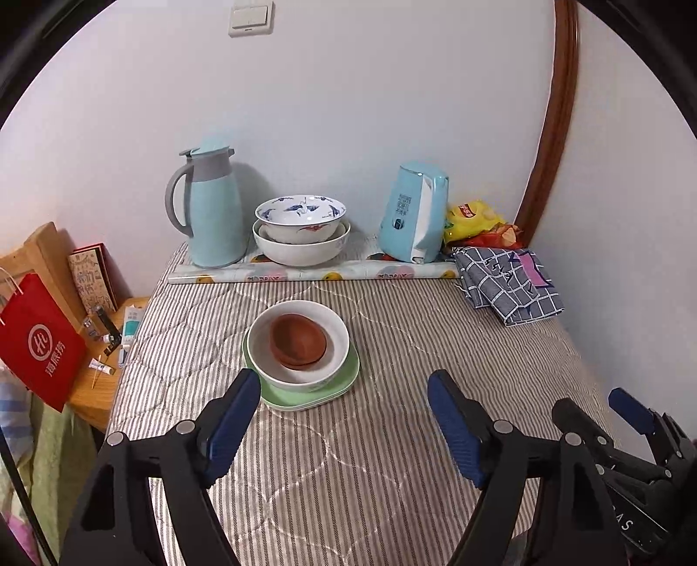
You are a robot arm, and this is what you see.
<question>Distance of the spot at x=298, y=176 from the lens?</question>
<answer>54.8 centimeters</answer>
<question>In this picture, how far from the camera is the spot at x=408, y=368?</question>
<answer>38.2 centimeters</answer>
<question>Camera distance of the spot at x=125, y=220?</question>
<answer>50.3 centimeters</answer>
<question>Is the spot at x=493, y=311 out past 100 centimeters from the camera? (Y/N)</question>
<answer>N</answer>
